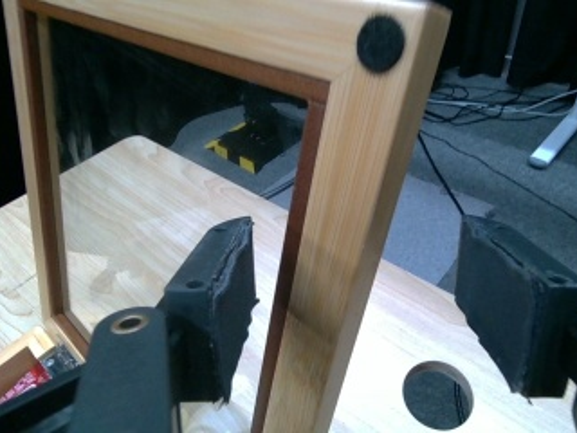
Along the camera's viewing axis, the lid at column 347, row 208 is 0.091m out.
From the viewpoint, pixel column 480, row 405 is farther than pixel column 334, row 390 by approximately 0.153m.
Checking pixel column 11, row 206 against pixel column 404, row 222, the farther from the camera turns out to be pixel column 404, row 222.
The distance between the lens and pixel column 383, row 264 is 0.370m.
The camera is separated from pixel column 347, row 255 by 0.094m.
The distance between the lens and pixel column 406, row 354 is 0.304m.
